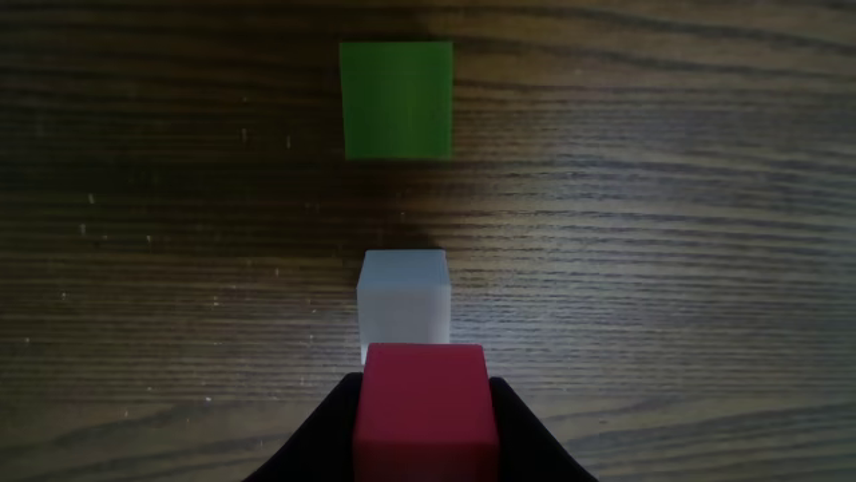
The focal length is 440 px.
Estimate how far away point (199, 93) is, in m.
0.126
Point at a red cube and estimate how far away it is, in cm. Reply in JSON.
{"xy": [424, 410], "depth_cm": 8.1}
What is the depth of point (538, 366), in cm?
16.1
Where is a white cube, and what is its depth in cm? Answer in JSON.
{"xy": [403, 301], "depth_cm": 12.0}
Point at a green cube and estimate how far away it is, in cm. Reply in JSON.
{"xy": [396, 98], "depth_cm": 10.1}
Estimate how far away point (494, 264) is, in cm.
14.6
